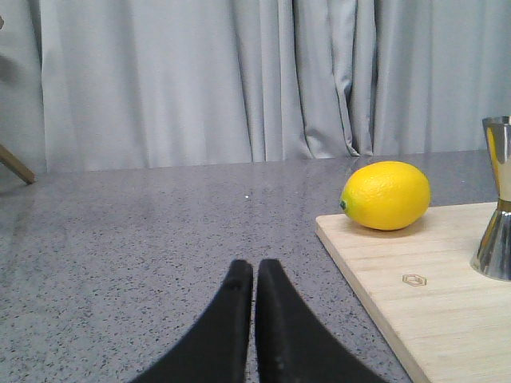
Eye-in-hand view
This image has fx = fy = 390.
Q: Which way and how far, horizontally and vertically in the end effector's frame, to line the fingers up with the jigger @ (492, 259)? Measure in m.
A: right 0.178 m; down 0.090 m
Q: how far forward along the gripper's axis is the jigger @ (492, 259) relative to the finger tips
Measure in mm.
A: 154 mm
